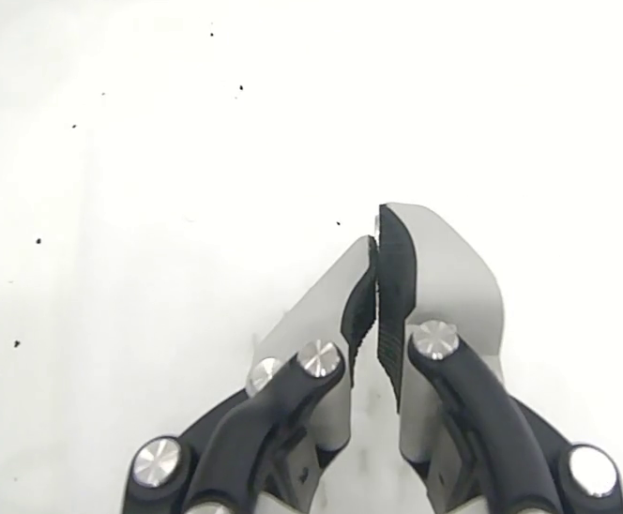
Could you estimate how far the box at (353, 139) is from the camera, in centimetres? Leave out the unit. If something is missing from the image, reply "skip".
skip
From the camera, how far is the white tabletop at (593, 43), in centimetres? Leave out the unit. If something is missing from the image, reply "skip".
20.7
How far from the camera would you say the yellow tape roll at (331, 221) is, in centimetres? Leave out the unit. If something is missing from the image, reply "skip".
skip
